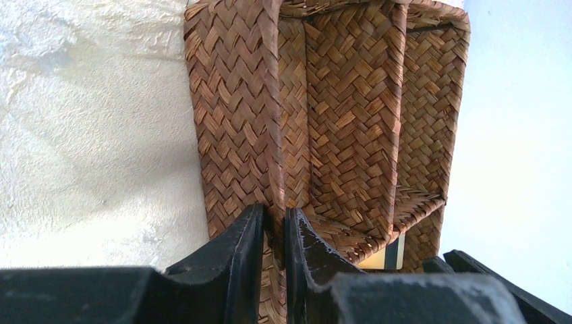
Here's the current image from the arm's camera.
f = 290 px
How much do the fingers need to go left or right to get in line with the basket near 326,77? -> 3.3 centimeters to the right
How far forward until the jaws are level with the basket near 326,77? -> 10.3 centimeters
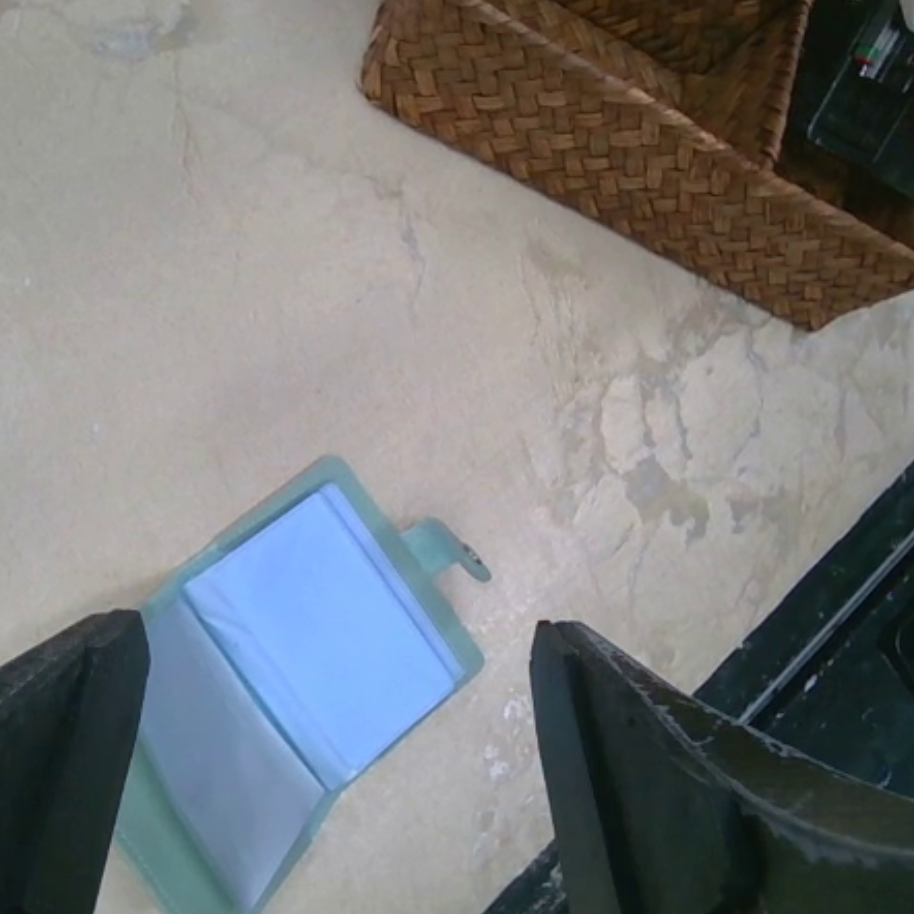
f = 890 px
How much do the fingers need to go left or right to get in line with the basket near 604,87? -> 8.7 centimeters to the right
How far forward until the jaws are level with the basket near 604,87? -> 24.0 centimeters
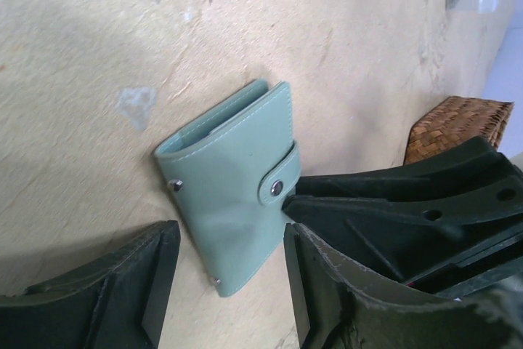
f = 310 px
How much do the fingers need to go left or right to get in line with the card holder near 227,159? -> 0.1 centimeters to the left
How far forward until the jaws are level with the basket near 465,118? -> 23.8 centimeters
